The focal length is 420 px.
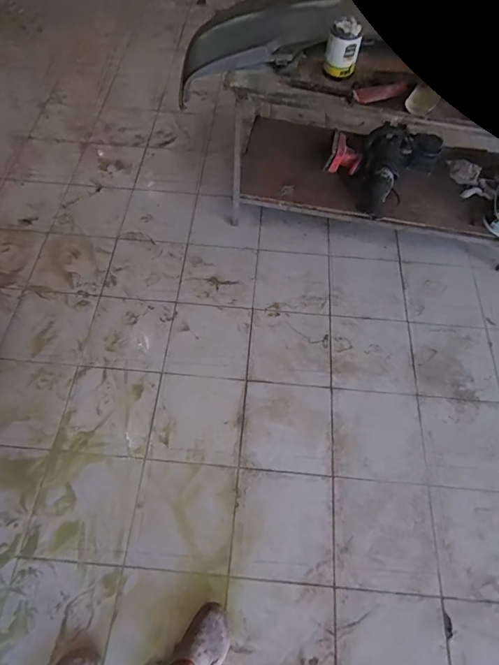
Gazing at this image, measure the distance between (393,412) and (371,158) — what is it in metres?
1.13

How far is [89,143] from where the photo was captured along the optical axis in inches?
85.92

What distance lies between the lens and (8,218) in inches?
72.32

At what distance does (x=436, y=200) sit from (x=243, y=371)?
4.087ft

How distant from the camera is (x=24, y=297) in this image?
164.0 cm

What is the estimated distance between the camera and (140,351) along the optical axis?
1533mm

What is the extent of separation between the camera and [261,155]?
1972 mm

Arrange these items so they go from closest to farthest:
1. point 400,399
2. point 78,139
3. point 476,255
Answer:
point 400,399, point 476,255, point 78,139

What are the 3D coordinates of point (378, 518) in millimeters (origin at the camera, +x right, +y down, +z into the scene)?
(396, 572, 1276)

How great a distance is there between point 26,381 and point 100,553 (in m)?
0.63

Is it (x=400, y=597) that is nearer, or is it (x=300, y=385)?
(x=400, y=597)

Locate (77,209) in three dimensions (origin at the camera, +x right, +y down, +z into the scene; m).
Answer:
(-0.781, -0.559, 1.883)

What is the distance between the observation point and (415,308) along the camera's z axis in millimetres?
1720

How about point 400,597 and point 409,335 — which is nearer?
point 400,597

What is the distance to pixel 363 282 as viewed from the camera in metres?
1.78

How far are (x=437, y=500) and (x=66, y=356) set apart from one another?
135.0 cm

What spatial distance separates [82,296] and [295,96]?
107.9cm

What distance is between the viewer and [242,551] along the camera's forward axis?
1.22 m

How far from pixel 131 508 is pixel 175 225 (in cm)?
120.1

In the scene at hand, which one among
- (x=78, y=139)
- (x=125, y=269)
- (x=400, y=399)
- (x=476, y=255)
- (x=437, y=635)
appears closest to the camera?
(x=437, y=635)

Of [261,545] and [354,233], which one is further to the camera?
[354,233]

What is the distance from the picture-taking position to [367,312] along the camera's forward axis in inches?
66.65

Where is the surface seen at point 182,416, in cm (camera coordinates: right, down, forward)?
(-22.7, 28.6, 141.0)
